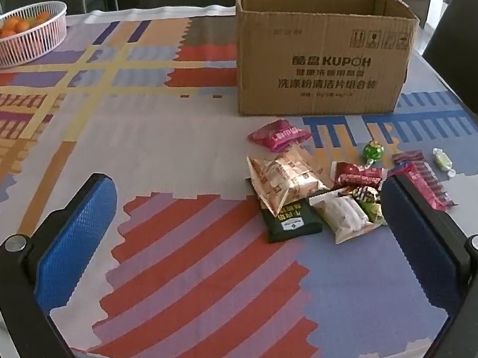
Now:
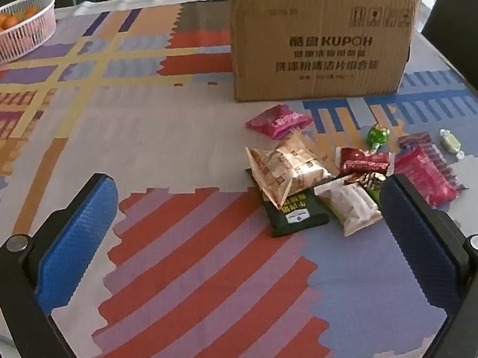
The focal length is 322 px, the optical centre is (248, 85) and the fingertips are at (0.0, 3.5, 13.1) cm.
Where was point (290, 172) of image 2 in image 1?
[287, 182]
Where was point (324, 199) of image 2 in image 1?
[318, 209]
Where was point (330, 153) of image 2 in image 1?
[325, 167]
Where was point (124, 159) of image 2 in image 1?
[130, 164]
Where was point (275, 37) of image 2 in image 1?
[279, 55]
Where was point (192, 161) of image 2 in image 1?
[195, 169]
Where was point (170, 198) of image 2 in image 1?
[174, 203]
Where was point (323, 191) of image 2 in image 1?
[318, 202]
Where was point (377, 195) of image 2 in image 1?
[368, 207]
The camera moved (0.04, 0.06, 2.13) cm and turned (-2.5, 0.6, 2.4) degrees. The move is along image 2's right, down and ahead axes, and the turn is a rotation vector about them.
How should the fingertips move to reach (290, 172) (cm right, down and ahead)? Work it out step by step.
Match in image 1: (287, 182)
Lens distortion: small
With the camera's turn undone = (287, 182) rotated by (2.5, -0.6, -2.4) degrees = (287, 165)
Disparity in y = 165 - 172 = -7 px, too small to triangulate
Depth ~ 26.6 cm
Right of the camera ~ 3.6 cm
Down from the camera ~ 7.5 cm
From the fingertips = (right, down, depth) - fingertips = (3.6, 7.5, 26.6) - (0.0, 3.5, 13.1) = (3.6, 4.0, 13.5) cm
Between the fingers? no
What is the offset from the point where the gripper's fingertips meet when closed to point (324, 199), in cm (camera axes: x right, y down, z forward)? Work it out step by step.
Match in image 1: (318, 209)
Lens distortion: too large to triangulate
Depth ~ 27.7 cm
Right of the camera ~ 7.0 cm
Down from the camera ~ 10.6 cm
From the fingertips = (right, down, depth) - fingertips = (7.0, 10.6, 27.7) - (0.0, 3.5, 13.1) = (7.0, 7.1, 14.6) cm
Between the fingers? no
